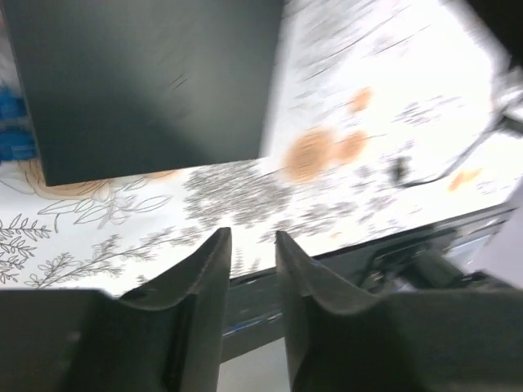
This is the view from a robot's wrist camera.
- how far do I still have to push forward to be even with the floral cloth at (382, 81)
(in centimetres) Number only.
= 12.2
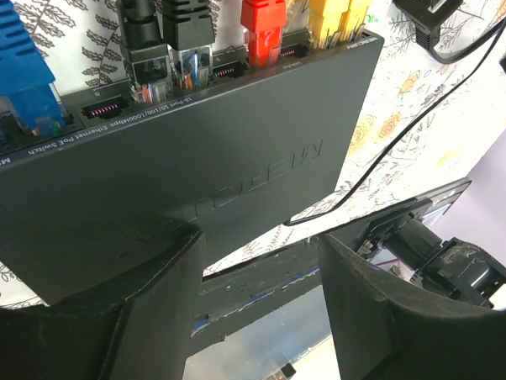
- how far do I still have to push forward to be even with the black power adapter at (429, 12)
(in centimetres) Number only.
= 9.0
